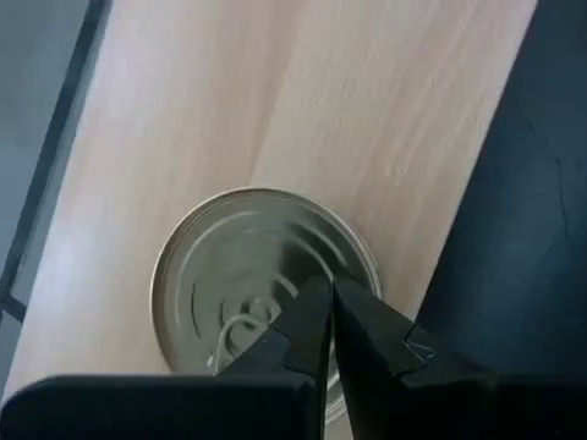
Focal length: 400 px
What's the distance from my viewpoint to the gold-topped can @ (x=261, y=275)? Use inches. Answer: 5.3 in
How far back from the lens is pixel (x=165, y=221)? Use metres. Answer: 0.196 m
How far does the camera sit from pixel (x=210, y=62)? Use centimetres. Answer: 18.9 cm
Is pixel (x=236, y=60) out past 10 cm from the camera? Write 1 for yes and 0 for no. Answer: 1
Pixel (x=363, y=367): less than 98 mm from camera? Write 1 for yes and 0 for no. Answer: 1
